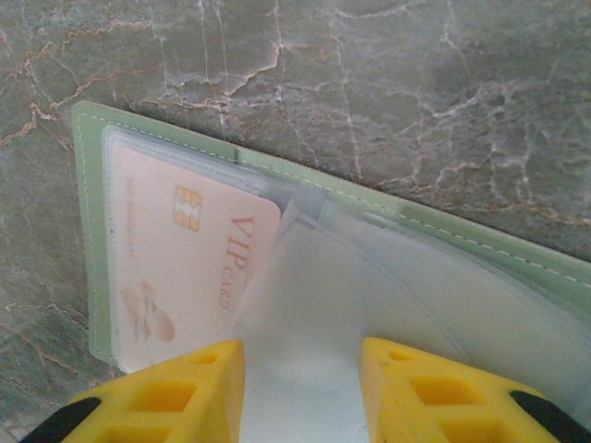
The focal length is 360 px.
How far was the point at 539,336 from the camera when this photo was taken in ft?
0.238

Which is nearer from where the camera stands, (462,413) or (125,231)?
(462,413)

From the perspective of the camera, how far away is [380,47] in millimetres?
75

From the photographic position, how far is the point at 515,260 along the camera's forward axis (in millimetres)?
74

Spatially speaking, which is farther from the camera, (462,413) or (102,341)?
(102,341)

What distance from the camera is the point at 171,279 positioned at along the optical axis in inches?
4.31

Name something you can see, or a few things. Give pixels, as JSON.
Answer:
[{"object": "loose clear sleeve", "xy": [368, 285]}]

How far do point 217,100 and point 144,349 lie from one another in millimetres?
91

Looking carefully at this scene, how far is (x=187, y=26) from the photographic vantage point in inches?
3.72

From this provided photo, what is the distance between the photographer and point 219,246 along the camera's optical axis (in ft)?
0.319

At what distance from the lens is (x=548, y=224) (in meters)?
0.070

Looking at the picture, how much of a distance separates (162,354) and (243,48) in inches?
4.00

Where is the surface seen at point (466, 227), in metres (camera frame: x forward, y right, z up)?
(0.077, 0.036, -0.002)

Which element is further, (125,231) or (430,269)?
(125,231)

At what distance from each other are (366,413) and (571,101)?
80mm

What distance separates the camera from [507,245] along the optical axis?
0.075 metres

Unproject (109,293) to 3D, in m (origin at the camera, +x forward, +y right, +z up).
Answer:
(0.131, -0.070, -0.028)

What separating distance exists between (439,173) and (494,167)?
0.011 m
